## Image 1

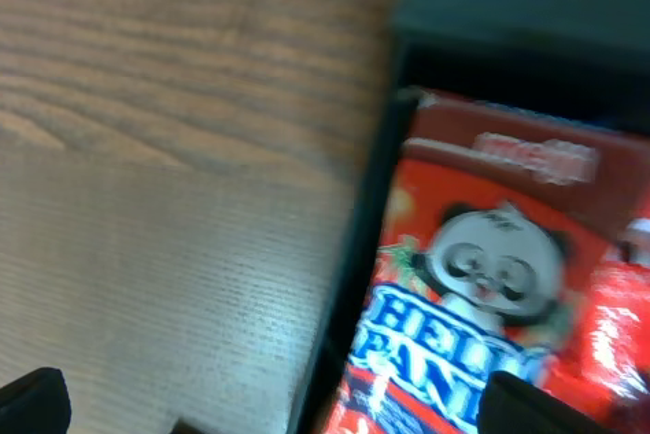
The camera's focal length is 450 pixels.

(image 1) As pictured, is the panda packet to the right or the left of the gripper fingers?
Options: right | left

right

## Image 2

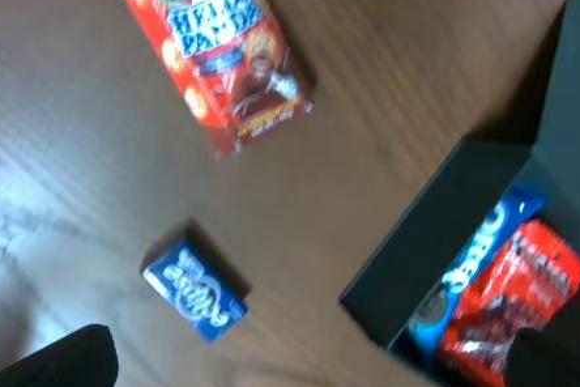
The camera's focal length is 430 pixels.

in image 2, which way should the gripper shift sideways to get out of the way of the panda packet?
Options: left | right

right

